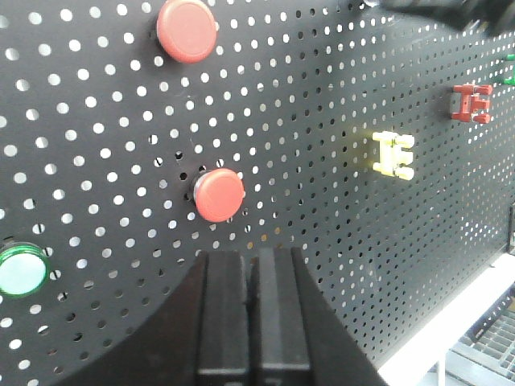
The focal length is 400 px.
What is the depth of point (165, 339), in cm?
7.2
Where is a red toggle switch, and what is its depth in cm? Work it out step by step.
Position in the image: (187, 27)
Opposite edges: (157, 31), (216, 31)
Apparent size = 216 - 157 = 59 px
True size ≈ 3.7 cm
Distance from the camera = focal length × true size / apparent size = 400 × 3.7 / 59 = 25.1 cm
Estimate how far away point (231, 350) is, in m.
0.074
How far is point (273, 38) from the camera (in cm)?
31.5
